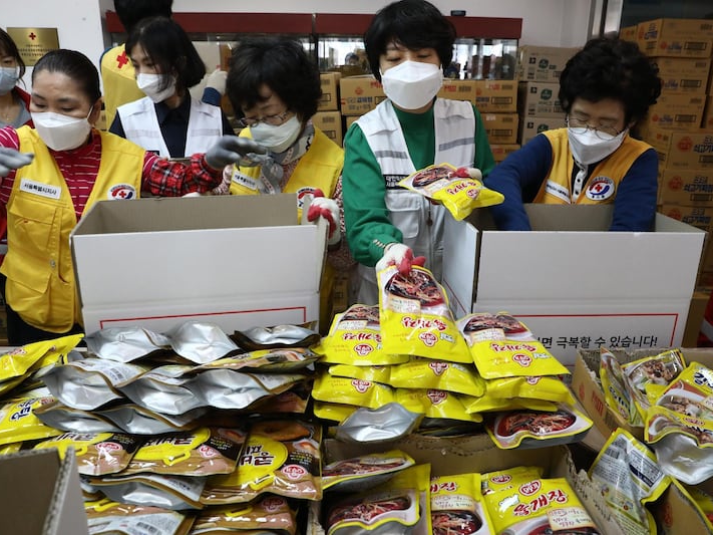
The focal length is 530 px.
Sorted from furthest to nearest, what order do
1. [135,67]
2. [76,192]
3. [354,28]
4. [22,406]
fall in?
[354,28]
[135,67]
[76,192]
[22,406]

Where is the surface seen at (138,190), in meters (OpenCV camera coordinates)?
(-0.59, -0.21, 1.41)

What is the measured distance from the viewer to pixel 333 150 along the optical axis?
1658 mm

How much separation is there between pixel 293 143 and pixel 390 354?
0.87 meters

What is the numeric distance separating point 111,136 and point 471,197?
1.01 m

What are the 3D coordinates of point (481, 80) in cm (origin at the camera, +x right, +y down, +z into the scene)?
(104, -155, 441)

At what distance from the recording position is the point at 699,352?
115cm

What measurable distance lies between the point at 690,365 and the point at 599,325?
0.60 ft

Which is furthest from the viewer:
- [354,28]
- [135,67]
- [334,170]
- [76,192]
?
[354,28]

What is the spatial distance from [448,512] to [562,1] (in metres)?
5.80

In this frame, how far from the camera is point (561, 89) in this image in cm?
145

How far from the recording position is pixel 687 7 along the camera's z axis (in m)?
4.22

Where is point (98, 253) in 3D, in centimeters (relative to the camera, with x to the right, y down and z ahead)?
(-49, -3, 98)

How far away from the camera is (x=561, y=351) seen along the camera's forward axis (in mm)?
1182

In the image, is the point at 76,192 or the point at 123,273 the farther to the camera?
the point at 76,192

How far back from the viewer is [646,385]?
106cm

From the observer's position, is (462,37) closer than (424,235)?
No

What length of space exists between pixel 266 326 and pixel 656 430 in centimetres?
74

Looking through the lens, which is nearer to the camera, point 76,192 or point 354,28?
point 76,192

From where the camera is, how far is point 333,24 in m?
4.43

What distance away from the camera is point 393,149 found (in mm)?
1516

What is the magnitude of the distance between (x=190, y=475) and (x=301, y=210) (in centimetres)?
85

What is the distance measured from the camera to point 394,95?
1.49 metres
